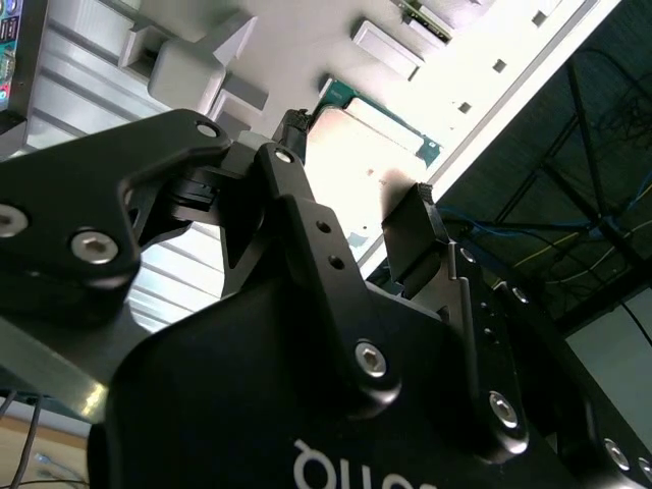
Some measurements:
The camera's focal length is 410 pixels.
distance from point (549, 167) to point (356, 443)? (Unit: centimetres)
around 139 cm
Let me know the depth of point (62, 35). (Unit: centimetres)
around 31 cm
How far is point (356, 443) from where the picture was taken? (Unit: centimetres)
around 6 cm
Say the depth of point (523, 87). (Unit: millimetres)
around 329 mm
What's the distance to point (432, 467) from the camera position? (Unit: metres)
around 0.07 m
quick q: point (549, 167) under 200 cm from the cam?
yep
